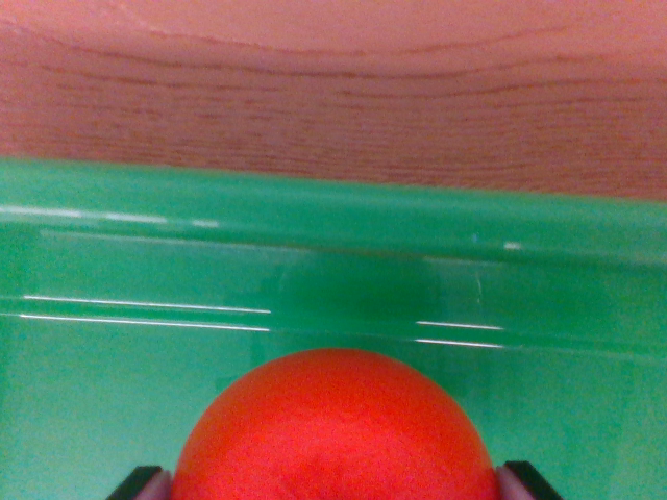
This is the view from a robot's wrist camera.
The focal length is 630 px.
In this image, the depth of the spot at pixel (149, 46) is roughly 9.6 inches.
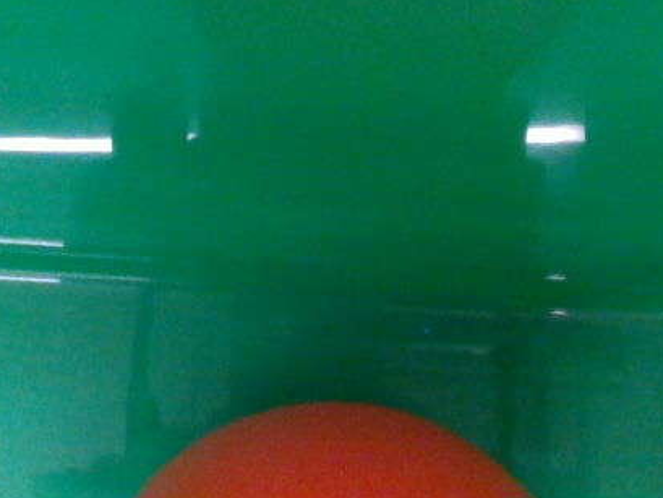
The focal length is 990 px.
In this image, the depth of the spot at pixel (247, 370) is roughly 7.1 inches.
